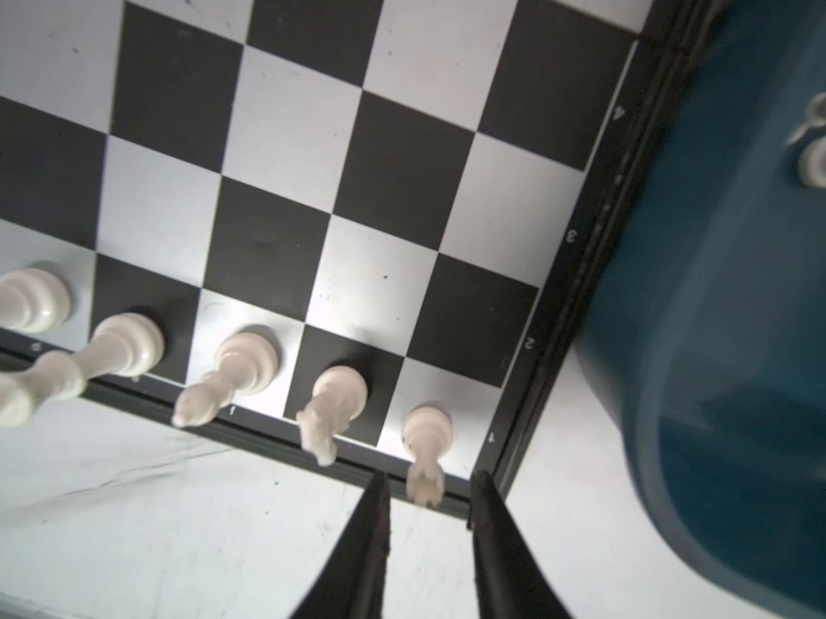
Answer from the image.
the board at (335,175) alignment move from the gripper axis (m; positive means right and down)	-0.027, -0.070
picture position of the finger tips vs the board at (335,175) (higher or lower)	lower
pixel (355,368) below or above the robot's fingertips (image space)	above
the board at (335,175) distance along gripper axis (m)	0.050
